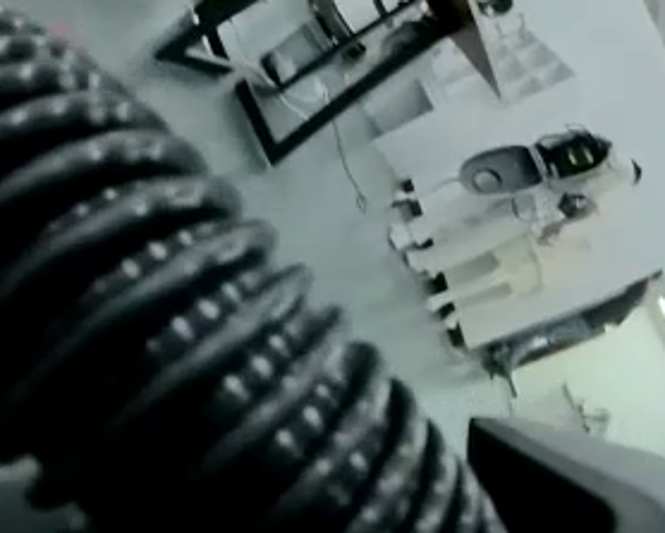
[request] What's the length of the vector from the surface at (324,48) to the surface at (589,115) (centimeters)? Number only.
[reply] 247.9
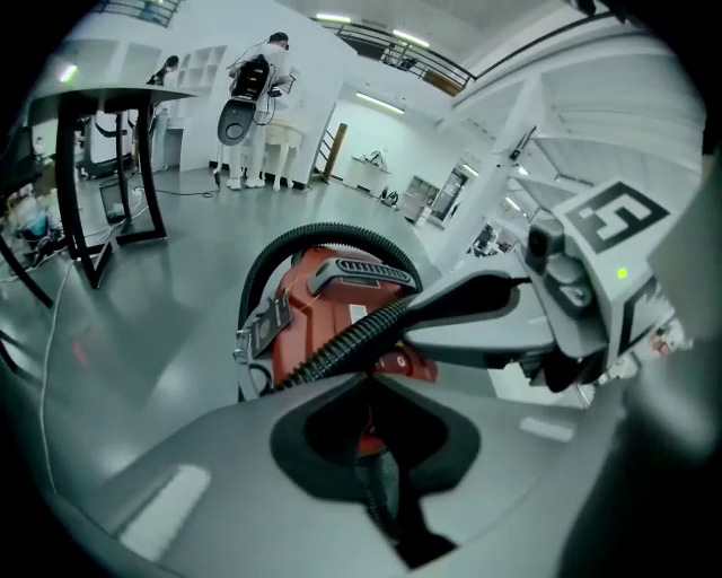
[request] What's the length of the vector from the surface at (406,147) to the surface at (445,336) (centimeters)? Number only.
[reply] 545.2
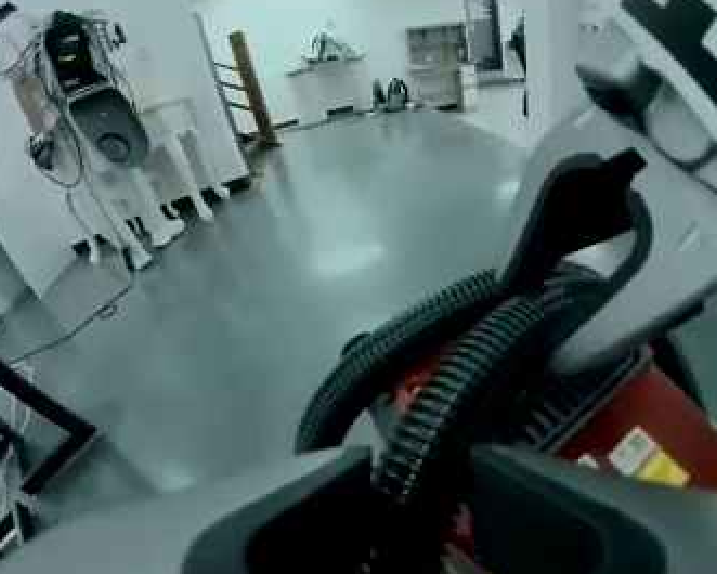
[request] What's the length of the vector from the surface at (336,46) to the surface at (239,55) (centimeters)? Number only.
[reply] 142.7
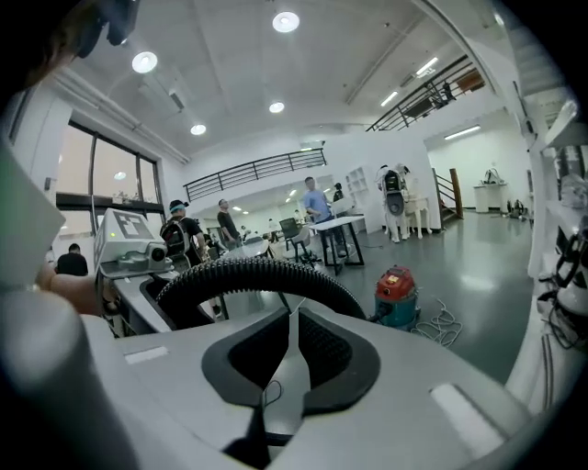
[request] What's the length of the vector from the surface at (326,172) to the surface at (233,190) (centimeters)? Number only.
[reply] 408.4
